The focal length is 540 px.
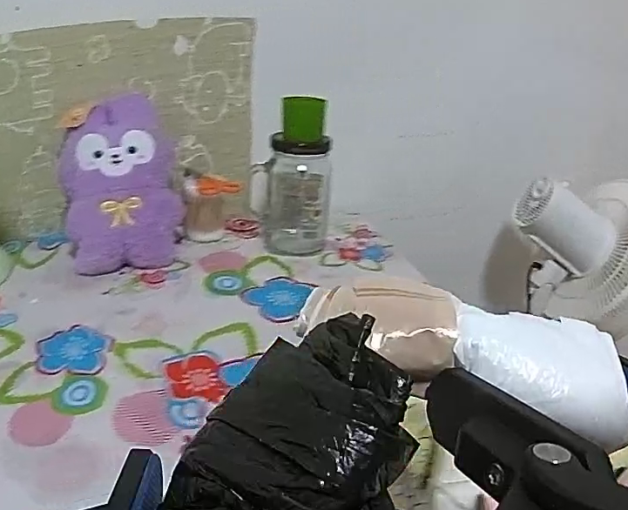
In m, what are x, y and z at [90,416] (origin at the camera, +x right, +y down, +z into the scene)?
(-0.171, 0.123, 0.373)

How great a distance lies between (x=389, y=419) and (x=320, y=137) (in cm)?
54.7

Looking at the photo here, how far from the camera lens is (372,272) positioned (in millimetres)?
634

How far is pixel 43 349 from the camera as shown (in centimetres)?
44.6

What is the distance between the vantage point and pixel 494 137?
852 mm

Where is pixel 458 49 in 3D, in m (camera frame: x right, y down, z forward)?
(0.227, -0.320, 0.767)

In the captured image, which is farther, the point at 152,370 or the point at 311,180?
the point at 311,180

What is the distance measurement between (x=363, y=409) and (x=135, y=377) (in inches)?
14.53

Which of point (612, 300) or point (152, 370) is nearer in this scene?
point (152, 370)

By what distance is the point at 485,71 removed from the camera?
79.7 centimetres

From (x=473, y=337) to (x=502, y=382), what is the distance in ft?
0.043

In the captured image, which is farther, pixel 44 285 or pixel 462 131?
pixel 462 131

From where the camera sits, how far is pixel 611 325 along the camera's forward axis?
2.371ft

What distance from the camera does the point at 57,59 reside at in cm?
59.6

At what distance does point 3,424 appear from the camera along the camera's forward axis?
352 mm

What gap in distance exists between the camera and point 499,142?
86.0 centimetres
